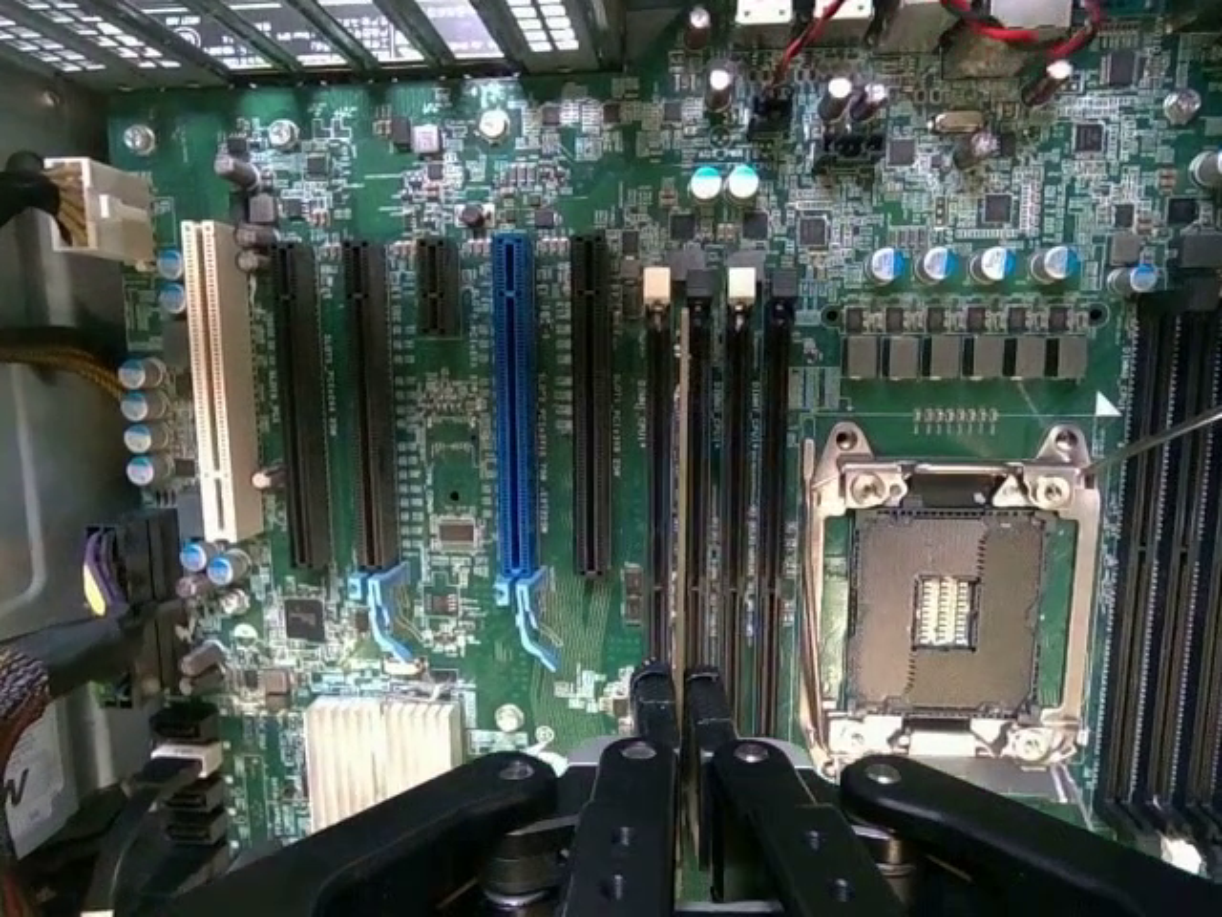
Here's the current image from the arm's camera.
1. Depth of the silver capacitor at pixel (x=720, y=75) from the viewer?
approx. 17.9 cm
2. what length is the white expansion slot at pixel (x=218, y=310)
approx. 8.4 cm
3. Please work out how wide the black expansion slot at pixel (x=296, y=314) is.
approx. 1.2 cm
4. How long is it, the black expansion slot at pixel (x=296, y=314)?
approx. 8.8 cm
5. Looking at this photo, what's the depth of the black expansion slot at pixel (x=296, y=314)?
approx. 20.2 cm
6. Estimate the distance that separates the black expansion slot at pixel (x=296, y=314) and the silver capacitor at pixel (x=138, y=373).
approx. 4.9 cm
